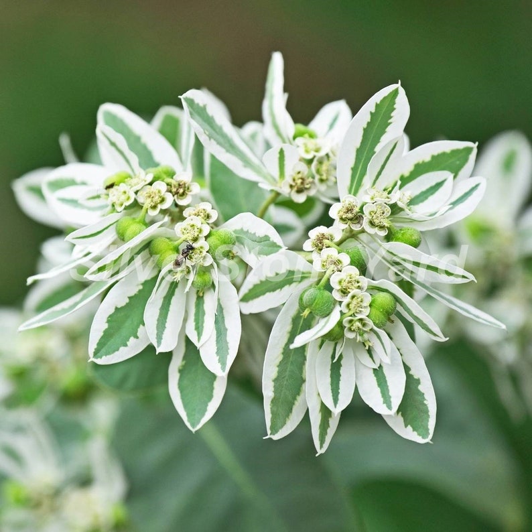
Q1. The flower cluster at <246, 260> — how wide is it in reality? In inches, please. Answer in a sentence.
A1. The physical width of the flower cluster at <246, 260> comes out to 4in.

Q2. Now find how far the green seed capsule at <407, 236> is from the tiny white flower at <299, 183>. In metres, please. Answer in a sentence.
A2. From the tiny white flower at <299, 183> to the green seed capsule at <407, 236> it is 0.03m.

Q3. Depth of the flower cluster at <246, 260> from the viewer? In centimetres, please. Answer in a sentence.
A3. The flower cluster at <246, 260> lies at roughly 22cm from the camera.

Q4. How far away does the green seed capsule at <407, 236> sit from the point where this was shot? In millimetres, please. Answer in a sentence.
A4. The distance between the lens and the green seed capsule at <407, 236> is 220mm.

